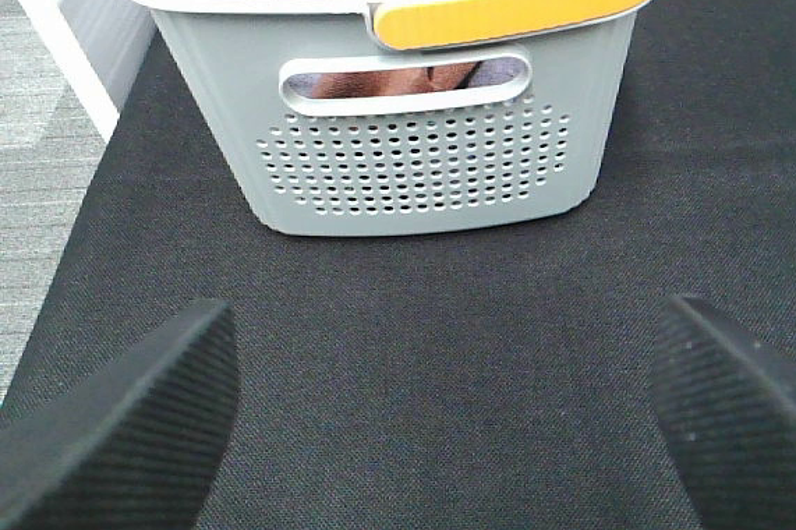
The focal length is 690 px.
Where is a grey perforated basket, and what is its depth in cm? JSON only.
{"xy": [509, 151], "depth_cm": 38.6}
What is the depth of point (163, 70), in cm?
56.9
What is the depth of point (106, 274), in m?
0.438
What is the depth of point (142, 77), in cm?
56.3
